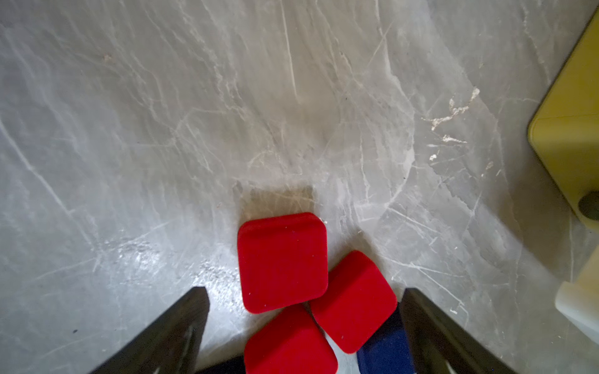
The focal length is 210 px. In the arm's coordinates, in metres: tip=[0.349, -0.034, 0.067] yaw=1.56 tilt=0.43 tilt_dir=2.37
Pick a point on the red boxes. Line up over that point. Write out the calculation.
Red boxes: at (281, 262)
Going straight down, the gripper lands at: (282, 255)
Offset right in the image ≈ -0.001 m
Offset up in the image ≈ -0.004 m
Image right, in the arm's axes = (cos(yaw), sin(yaw)) = (cos(1.56), sin(1.56)) = (0.011, 1.000)
Image up, in the arm's axes = (-sin(yaw), cos(yaw)) = (-1.000, 0.011)
Move = offset right * image right + offset up * image up = -0.001 * (0.011, 1.000) + (-0.004) * (-1.000, 0.011) = (0.004, -0.001) m
Goal = tip + move = (0.349, -0.034) + (0.004, -0.001) = (0.353, -0.035) m
Length of the move = sqrt(0.004^2 + (-0.001)^2) = 0.004 m
Lined up to begin with (within 0.02 m)? 0.004 < 0.02, so yes
